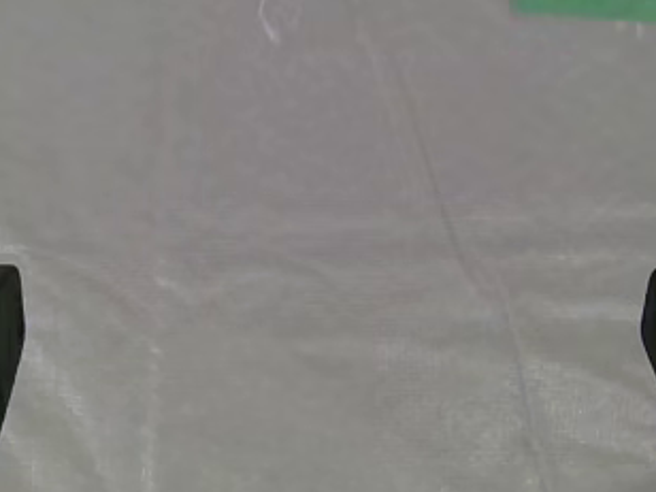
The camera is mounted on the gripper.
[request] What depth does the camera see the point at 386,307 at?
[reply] 10.7 in from the camera.
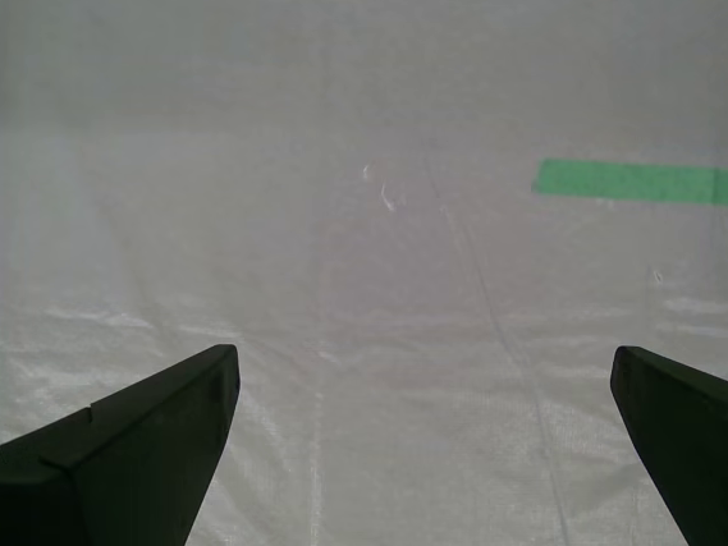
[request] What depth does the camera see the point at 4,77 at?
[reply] 10.7 in from the camera.
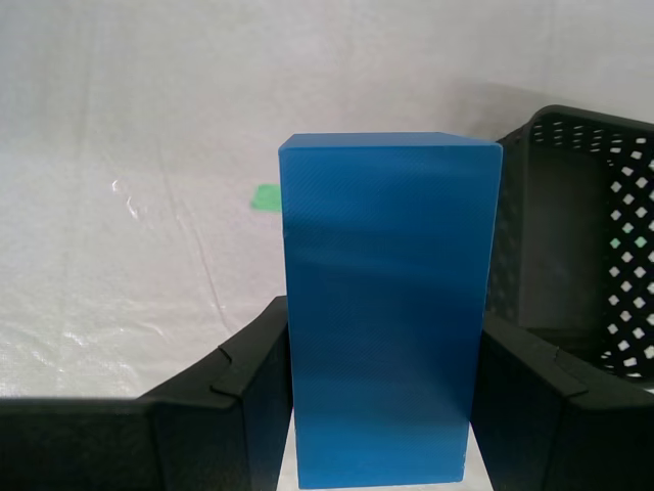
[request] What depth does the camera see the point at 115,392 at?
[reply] 9.9 in from the camera.
